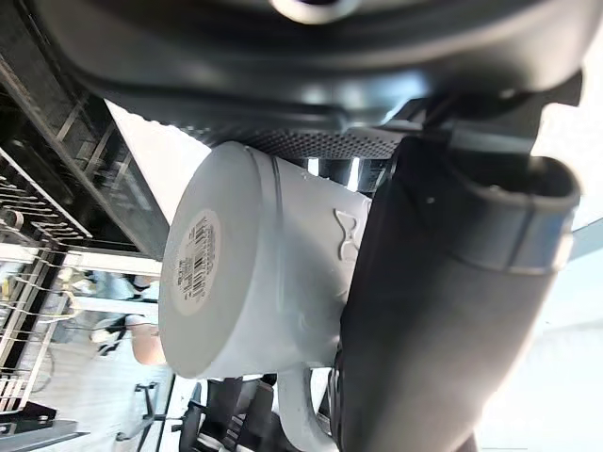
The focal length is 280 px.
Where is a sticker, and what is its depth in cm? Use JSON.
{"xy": [200, 249], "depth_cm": 8.0}
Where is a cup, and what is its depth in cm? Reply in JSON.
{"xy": [265, 237], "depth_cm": 6.3}
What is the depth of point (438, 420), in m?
0.061
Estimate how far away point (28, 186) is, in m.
0.422
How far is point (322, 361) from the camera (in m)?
0.075
